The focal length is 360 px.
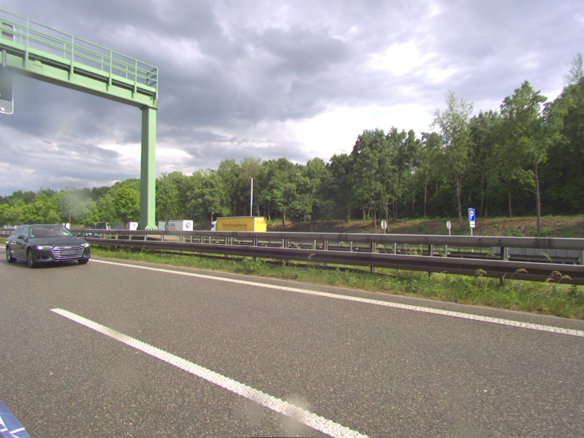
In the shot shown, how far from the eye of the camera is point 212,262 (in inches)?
452

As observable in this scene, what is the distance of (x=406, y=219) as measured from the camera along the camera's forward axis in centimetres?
6815

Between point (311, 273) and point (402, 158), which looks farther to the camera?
point (402, 158)

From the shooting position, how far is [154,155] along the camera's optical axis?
663 inches

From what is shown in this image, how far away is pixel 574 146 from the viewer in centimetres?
4451

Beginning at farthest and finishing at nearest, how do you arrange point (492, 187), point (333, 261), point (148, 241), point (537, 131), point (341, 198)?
point (341, 198) → point (492, 187) → point (537, 131) → point (148, 241) → point (333, 261)

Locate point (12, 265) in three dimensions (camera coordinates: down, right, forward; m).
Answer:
(1.67, -10.27, 12.95)

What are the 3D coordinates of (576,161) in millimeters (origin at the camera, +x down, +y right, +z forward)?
(-7262, 37042, 49088)

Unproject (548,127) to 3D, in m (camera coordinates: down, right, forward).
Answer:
(-8.35, 24.01, 35.25)

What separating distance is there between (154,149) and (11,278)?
866cm

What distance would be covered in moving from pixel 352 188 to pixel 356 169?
9920 mm

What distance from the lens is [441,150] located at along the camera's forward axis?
150ft

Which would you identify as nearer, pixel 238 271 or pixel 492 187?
pixel 238 271

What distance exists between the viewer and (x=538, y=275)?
6.28 metres

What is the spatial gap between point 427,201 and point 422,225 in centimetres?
1796

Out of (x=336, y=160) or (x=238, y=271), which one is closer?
(x=238, y=271)

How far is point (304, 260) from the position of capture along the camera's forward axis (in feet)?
31.2

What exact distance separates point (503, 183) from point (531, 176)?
11.9 feet

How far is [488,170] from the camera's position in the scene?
1973 inches

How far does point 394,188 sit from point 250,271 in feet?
168

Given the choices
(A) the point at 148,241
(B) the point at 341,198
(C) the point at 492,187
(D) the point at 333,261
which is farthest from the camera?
(B) the point at 341,198

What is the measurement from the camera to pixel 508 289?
6812 millimetres

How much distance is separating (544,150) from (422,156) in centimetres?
2493
